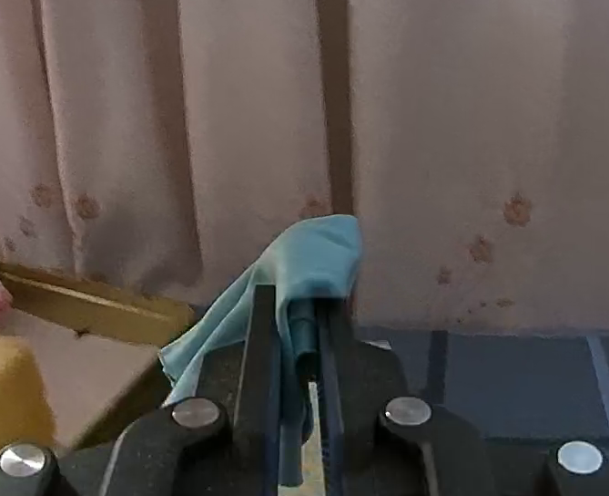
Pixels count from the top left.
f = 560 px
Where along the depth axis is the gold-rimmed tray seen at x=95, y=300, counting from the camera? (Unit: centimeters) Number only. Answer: 32.7
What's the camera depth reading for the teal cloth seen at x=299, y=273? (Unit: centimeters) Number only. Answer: 11.4
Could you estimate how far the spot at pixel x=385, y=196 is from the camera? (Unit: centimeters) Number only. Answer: 33.8
